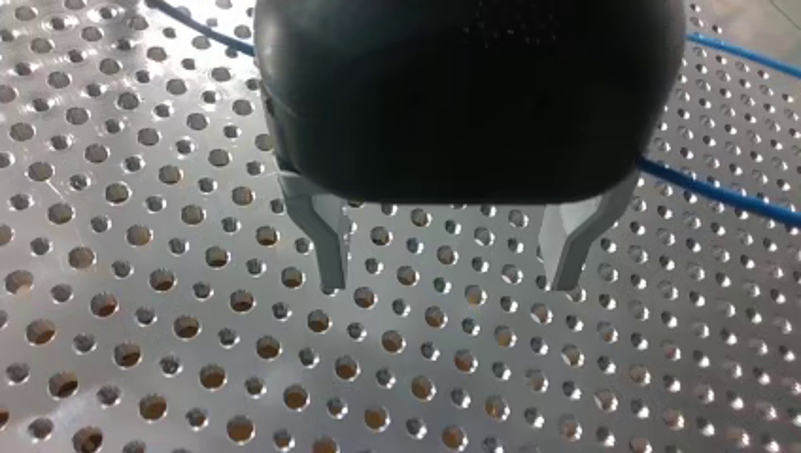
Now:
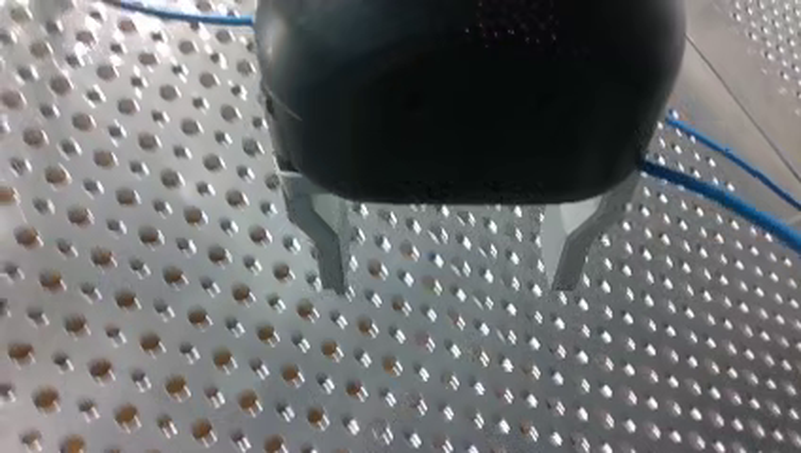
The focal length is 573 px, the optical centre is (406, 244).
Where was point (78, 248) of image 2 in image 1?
[133, 268]
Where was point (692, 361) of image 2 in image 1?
out of view
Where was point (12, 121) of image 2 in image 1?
[75, 138]
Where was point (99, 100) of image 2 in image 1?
[166, 117]
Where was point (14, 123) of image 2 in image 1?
[76, 138]
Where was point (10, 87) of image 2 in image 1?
[75, 104]
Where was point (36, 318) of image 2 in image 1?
[82, 345]
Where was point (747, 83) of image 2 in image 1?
out of view
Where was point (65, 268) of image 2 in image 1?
[117, 290]
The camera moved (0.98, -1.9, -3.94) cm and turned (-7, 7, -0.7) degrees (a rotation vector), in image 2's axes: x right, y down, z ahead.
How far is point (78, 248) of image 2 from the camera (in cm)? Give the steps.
Match in image 1: (133, 268)
Lens distortion: small
Corrected for the turn = (133, 268) rotated by (7, -7, 0.7) degrees = (40, 193)
Disparity in y = 193 - 248 = -55 px
Pixels from centre = 193 - 244 = -51 px
Depth = (focal length * move down - pixels from centre * move ahead) / disparity = (573 * (-1.9) - (-51) * (-3.94)) / (-55) = (-1088.7 - 200.94) / (-55) = -1289.64 / (-55) = 23.4 cm
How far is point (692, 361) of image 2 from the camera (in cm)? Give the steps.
Match in image 1: out of view, so can't triangulate
Estimated depth ~ 32.1 cm
